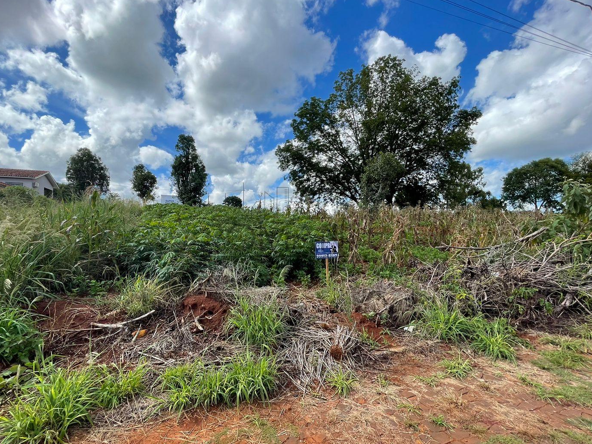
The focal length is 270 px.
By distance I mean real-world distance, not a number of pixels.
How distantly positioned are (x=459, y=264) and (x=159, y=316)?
159 inches

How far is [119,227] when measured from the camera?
14.9ft

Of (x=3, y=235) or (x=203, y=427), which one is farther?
(x=3, y=235)

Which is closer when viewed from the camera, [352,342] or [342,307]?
[352,342]

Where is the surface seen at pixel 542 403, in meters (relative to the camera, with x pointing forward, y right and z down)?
(2.10, 1.81, 1.35)

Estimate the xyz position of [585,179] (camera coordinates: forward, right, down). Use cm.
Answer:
(2612, 2576, -373)

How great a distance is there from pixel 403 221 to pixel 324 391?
5.69 meters

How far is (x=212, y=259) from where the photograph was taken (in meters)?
3.72

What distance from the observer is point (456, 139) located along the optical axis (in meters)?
17.4

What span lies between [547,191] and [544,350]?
125ft

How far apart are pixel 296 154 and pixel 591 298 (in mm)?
17635

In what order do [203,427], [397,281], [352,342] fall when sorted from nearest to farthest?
[203,427]
[352,342]
[397,281]

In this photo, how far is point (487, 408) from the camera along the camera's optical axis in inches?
78.7

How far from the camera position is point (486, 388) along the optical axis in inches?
88.9

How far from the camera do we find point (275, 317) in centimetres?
273

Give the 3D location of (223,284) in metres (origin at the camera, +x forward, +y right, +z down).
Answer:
(3.28, -0.91, 0.78)

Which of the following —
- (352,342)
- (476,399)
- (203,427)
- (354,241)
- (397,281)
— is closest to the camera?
(203,427)

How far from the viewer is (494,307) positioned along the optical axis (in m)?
3.48

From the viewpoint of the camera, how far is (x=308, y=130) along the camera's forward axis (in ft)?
65.8

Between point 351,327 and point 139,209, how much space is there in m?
8.90

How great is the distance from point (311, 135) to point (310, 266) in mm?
17089

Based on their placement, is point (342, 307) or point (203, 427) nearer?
point (203, 427)

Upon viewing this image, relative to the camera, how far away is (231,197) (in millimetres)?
27178
